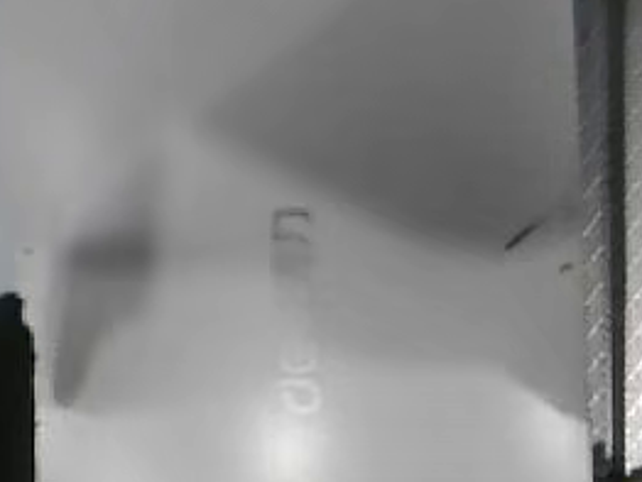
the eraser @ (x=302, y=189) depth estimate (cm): 12
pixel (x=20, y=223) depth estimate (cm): 13
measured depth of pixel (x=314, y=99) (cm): 12
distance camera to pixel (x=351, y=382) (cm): 13
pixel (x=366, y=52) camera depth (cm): 12
